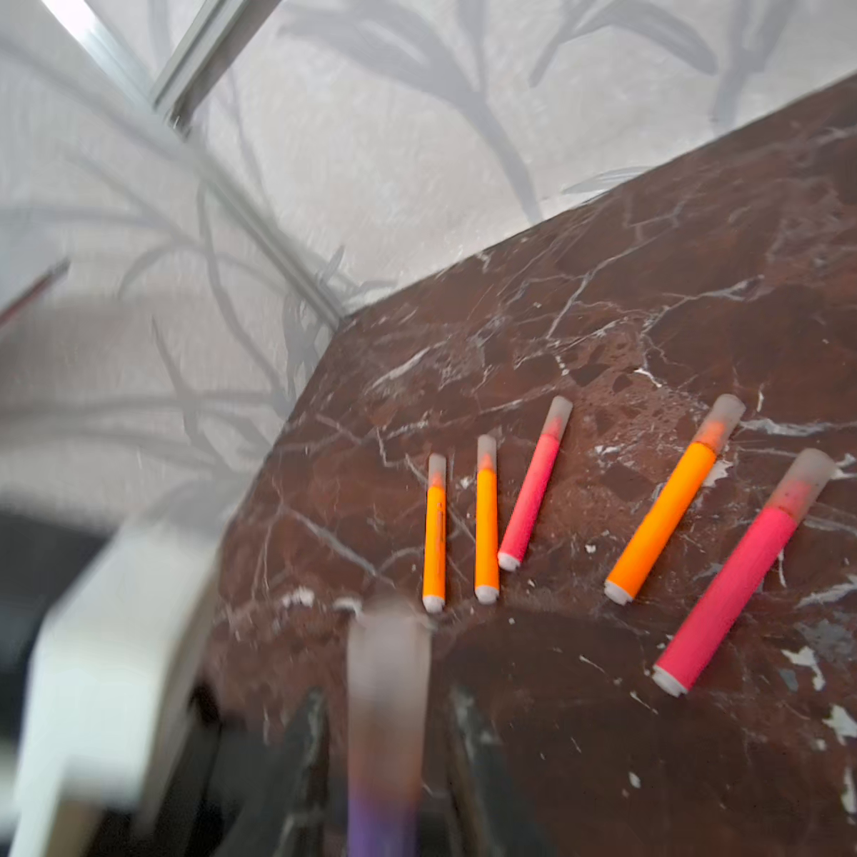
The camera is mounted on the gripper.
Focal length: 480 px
Relative to my gripper, is the pale pinkish pen cap at [486, 438] on the left or the right? Right
How far left/right must the TCP travel to sit in line with the translucent pen cap at [724, 415]? Roughly is fine. Don't use digits. Eight inches right
Is the gripper going to be short of the translucent pen cap at [724, 415] even after moving 18 inches in the direction it points? Answer yes or no. No
